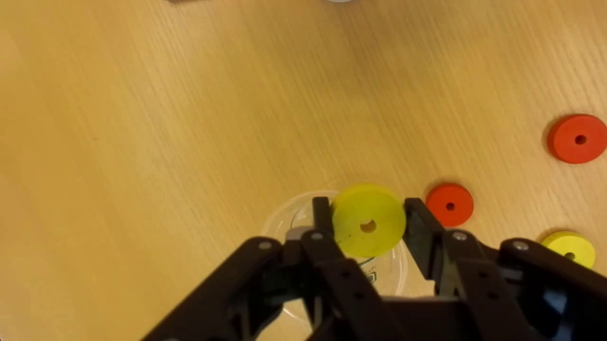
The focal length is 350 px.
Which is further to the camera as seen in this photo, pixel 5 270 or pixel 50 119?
pixel 5 270

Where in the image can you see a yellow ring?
(368, 206)

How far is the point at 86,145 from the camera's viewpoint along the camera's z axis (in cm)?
38.1

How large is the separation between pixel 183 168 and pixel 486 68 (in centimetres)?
29.1

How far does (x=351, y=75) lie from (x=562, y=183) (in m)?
0.189

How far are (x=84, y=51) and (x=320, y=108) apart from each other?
0.832 ft

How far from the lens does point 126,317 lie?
16.51 inches

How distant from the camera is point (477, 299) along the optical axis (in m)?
0.087

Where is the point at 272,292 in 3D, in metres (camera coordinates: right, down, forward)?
(-0.011, 0.040, 0.117)

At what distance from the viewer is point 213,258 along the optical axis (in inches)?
14.61

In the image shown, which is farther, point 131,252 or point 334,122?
point 131,252

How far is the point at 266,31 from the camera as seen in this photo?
0.308m

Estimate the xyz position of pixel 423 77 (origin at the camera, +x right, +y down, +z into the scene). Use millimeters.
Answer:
(96, -78, 284)

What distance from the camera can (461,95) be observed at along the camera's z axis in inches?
11.00

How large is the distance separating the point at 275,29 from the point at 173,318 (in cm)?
27.3

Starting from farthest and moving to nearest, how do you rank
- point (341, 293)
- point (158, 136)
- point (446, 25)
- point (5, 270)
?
1. point (5, 270)
2. point (158, 136)
3. point (446, 25)
4. point (341, 293)

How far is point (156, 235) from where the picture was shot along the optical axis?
383mm

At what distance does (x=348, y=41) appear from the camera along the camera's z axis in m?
0.293
